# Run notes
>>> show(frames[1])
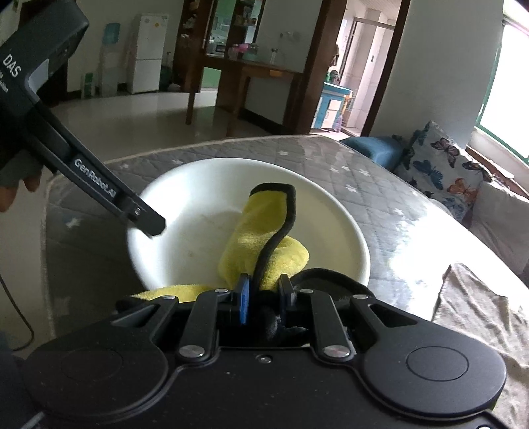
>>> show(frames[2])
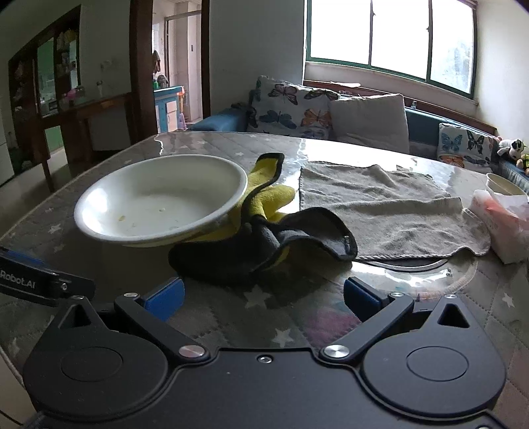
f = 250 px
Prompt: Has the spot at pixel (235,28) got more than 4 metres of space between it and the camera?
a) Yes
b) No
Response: b

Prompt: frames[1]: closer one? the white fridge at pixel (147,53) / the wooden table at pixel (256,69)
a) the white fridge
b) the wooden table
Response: b

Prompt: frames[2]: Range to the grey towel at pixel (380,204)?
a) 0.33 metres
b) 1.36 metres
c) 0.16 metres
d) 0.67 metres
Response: a

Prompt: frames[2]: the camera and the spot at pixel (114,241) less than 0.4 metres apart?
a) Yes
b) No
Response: a

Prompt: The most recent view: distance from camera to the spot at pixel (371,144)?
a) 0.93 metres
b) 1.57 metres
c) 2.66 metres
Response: b

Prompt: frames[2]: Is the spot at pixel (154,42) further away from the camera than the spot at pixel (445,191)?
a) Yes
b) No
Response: a

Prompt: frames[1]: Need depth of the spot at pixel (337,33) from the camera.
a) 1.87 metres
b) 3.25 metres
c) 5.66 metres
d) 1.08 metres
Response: a

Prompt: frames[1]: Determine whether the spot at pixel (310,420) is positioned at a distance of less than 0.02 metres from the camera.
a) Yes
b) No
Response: b

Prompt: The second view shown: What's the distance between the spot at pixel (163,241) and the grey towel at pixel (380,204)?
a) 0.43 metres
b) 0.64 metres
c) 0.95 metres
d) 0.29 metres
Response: d

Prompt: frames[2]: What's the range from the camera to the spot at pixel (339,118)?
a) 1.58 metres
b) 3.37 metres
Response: a

